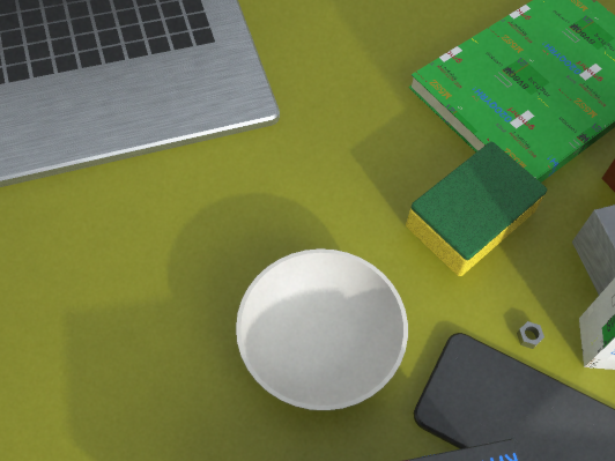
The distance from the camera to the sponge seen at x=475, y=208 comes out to 56.0 centimeters.
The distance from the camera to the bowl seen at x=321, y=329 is 54.2 centimeters.
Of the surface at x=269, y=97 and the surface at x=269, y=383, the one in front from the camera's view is the surface at x=269, y=383.
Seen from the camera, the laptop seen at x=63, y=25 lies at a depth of 65.8 centimeters.
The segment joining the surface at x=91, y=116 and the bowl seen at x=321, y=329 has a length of 25.3 centimeters.
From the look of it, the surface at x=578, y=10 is 68.5 centimeters from the camera.
